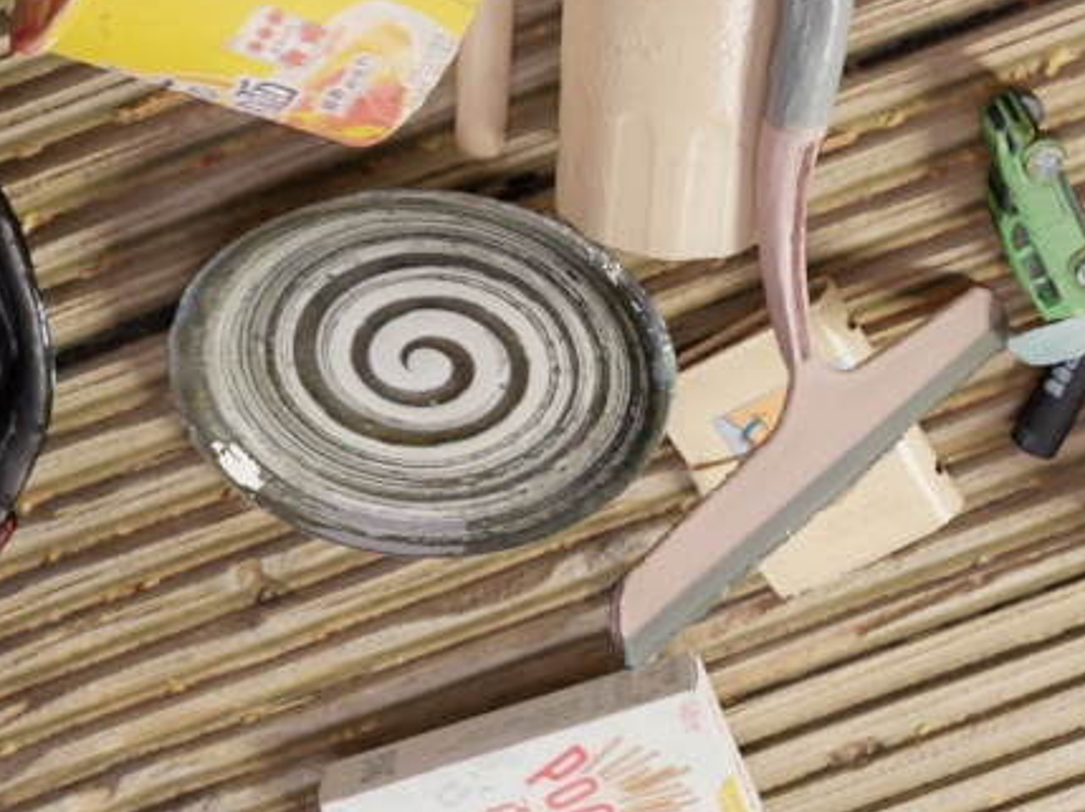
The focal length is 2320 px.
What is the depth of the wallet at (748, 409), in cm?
87.9
